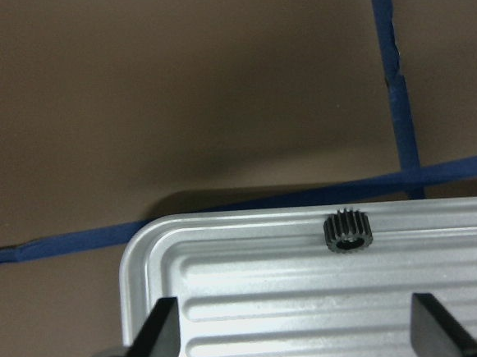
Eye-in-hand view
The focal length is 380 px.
Query: How far is the small black toothed bearing gear near (347, 228) laterally from where the fingertips are (millimeters)? No need to be exact.
Result: 26mm to the right
Query: How much reach is still needed along the approach axis to get level with the small black toothed bearing gear near (347, 228) (millimeters)? No need to be exact.
Result: 17mm
Query: vertical offset of the small black toothed bearing gear near (347, 228) from the tool axis in the end effector's frame (millimeters)? No need to be exact.
Result: 28mm up
